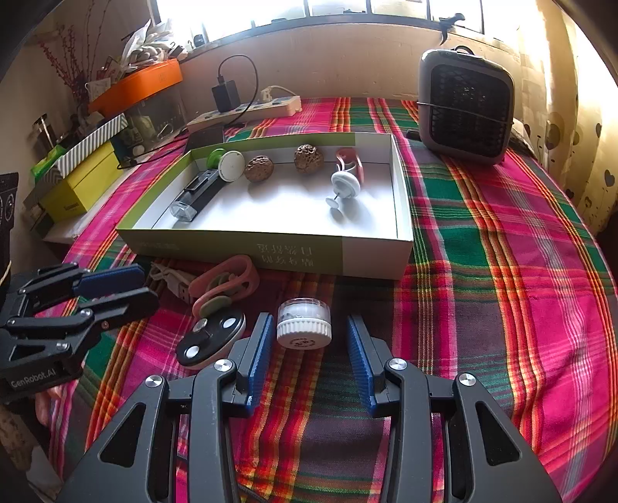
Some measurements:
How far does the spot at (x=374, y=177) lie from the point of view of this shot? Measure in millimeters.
210 mm.
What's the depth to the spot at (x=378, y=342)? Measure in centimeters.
9.2 cm.
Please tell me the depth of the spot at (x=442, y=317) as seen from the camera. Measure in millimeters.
119 mm.
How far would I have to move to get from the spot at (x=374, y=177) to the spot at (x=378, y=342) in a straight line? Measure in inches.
6.6 in.
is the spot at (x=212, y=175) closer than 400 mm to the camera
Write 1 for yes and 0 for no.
1
